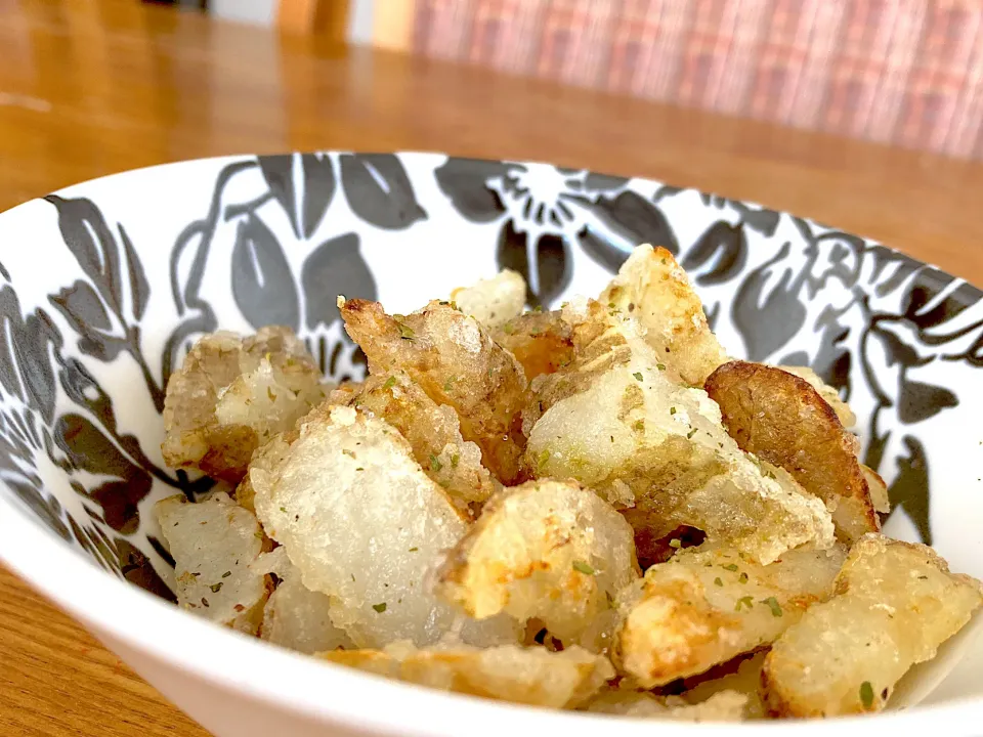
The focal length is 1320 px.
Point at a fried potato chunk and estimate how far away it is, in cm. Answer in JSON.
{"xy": [663, 450], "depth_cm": 17.9}
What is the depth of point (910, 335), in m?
0.234
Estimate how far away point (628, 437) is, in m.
0.180
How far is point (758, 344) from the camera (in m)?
0.254
